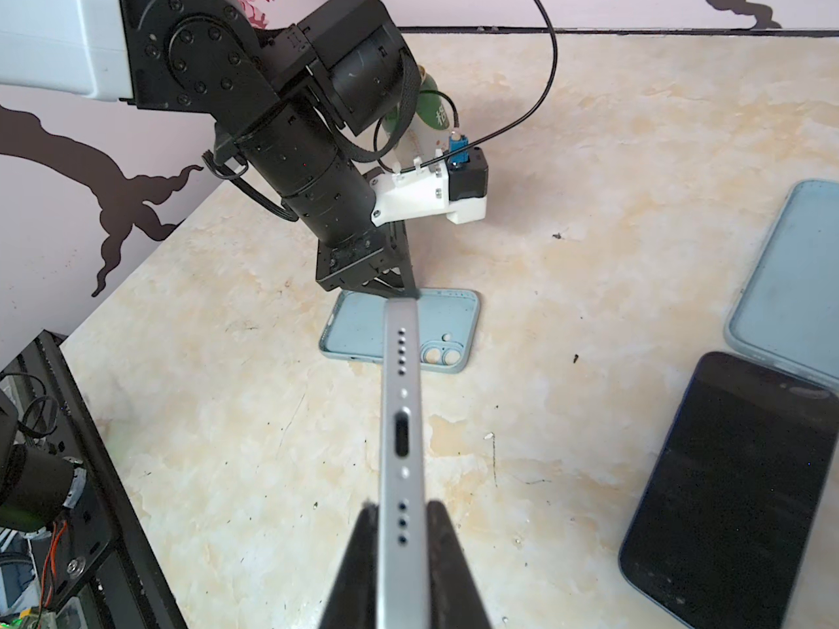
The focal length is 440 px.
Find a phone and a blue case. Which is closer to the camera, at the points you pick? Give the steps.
Phone: at (728, 506), depth: about 24.3 cm
Blue case: at (810, 321), depth: about 28.3 cm
Comparison: 24.3 < 28.3
Answer: phone
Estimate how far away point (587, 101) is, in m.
0.489
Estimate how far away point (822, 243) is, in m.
0.308
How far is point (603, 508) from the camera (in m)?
0.271
